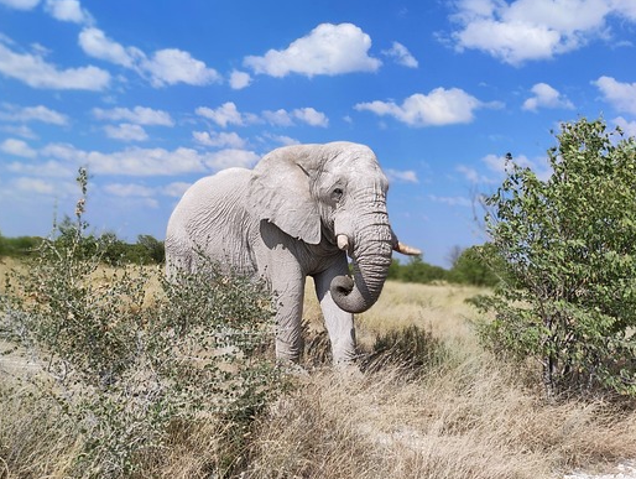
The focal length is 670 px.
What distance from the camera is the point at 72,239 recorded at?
5.37 metres

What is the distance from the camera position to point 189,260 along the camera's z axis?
9.27 meters

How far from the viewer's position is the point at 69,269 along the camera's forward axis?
16.5 ft

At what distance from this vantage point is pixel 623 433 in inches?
267

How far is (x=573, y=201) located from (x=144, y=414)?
532 cm

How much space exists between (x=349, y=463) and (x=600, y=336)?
3533mm

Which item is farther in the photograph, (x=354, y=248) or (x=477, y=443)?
(x=354, y=248)

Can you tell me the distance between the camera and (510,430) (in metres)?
6.20

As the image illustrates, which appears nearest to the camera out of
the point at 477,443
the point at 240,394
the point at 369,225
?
the point at 240,394

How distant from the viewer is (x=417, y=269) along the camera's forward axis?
125 feet

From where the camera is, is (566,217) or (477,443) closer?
(477,443)

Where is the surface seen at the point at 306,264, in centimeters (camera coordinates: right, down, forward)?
(-14, 29, 781)

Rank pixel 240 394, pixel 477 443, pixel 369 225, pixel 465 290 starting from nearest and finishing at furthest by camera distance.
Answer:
pixel 240 394 → pixel 477 443 → pixel 369 225 → pixel 465 290

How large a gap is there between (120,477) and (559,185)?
5.65 m

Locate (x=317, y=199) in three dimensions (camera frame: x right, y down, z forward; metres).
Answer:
(-0.01, -0.44, 7.55)

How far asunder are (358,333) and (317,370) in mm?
3217

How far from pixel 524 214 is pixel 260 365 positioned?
4427mm

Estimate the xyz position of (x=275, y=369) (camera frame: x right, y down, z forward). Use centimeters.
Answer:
(-31, 94, 482)

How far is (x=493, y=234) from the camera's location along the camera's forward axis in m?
7.98

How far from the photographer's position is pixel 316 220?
7.50 meters

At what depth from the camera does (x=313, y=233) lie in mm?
7483

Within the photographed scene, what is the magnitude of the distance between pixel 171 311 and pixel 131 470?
1402mm

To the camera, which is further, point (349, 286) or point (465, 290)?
point (465, 290)
